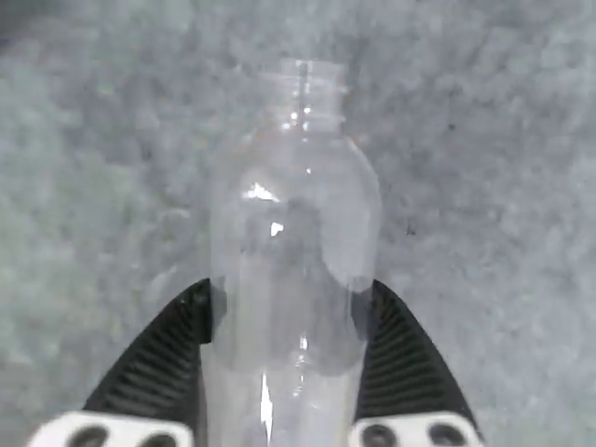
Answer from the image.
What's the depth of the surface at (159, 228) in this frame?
approximately 14.7 centimetres
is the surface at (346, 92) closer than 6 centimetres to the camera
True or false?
false
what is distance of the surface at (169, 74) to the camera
approximately 13.6 centimetres
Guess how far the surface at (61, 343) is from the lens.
approximately 15.1 centimetres
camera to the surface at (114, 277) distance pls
approximately 14.8 centimetres
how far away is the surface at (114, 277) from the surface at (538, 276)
approximately 16.6 centimetres
